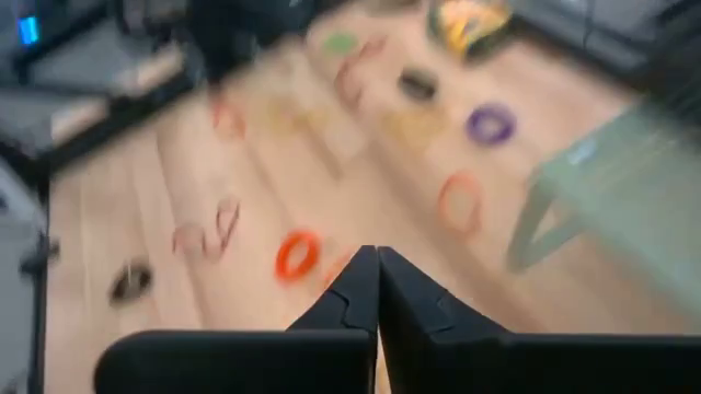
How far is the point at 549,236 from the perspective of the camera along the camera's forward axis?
1.077 feet

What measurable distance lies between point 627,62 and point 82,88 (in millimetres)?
733

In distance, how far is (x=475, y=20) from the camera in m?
0.47

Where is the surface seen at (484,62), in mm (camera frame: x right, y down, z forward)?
(181, -179, 464)

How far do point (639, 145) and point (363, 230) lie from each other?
0.25 m

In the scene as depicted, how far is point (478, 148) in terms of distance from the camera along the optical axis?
400mm

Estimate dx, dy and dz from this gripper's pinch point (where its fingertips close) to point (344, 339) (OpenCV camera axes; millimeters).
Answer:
(-11, -4, -74)

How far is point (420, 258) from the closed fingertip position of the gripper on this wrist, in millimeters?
255

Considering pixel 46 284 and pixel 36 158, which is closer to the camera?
pixel 46 284

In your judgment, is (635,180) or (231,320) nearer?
(635,180)

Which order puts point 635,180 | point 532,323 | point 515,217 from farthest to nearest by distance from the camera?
point 515,217, point 532,323, point 635,180

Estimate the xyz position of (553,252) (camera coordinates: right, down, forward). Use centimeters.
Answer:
(18.8, 4.9, 32.1)

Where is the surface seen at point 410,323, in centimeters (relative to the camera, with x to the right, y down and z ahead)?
(1.2, 2.3, 6.6)

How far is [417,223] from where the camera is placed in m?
0.37

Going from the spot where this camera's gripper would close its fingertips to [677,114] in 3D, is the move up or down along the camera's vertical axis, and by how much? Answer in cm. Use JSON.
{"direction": "up", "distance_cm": 6.2}

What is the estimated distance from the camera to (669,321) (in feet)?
0.89

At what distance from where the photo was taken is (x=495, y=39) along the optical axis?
1.531ft

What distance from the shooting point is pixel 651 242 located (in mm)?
168

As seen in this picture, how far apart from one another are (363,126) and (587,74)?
0.27m

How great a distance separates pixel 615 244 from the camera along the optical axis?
17.2 cm

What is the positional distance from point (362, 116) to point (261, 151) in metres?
0.15

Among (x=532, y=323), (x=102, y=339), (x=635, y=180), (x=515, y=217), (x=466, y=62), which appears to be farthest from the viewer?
(x=466, y=62)

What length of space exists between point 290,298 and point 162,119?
419mm

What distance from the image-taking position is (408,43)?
527 millimetres

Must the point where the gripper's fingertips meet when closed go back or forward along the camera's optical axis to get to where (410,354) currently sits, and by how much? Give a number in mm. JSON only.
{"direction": "back", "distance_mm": 42}

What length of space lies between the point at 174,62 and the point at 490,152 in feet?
1.99
